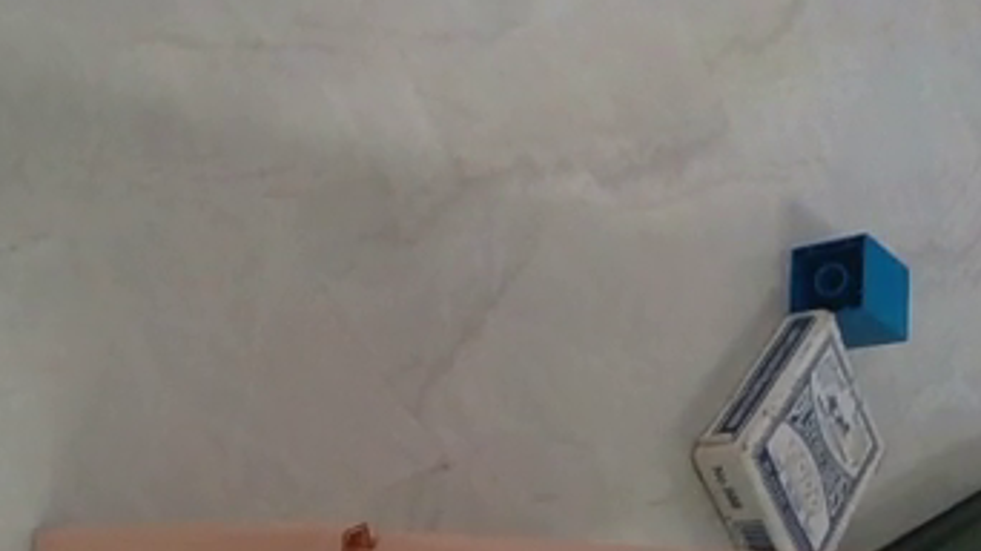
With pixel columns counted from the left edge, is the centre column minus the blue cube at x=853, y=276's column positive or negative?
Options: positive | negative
negative
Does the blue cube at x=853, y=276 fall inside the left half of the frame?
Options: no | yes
no
